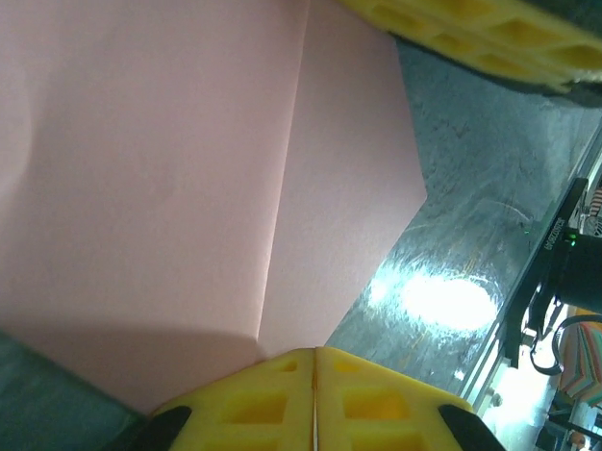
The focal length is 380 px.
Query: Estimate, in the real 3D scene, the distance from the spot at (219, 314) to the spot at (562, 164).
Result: roughly 32.3cm
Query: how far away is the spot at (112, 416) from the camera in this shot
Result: roughly 6.1cm
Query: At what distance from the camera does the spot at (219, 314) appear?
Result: roughly 7.3cm
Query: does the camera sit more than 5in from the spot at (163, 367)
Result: no
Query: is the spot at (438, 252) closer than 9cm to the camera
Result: no
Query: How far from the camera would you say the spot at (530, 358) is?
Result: roughly 30.2cm
